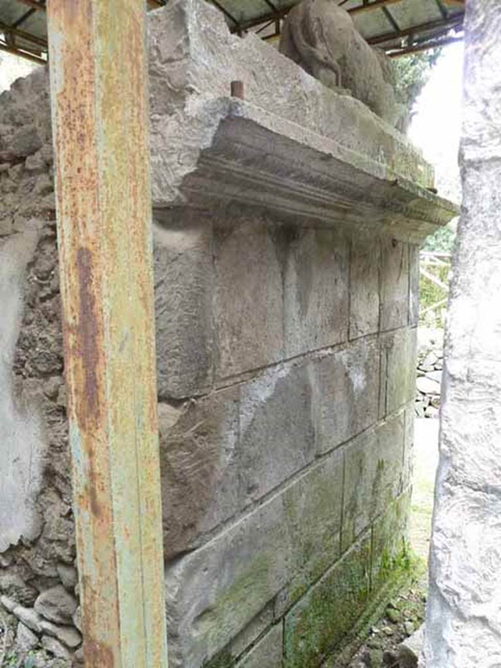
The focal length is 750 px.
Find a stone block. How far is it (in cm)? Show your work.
Pixel: (183, 307)
Endpoints: (183, 216), (184, 396)
Size in pixels = √((184 − 183)² + (396 − 216)²) = 180 px
Physical size ≈ 55.0 cm
Distance from the camera = focal length × physical size / size in pixels = 750 × 55.0 / 180 = 229.2 cm
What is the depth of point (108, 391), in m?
1.627
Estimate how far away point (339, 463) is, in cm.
335.9
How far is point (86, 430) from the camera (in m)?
1.652
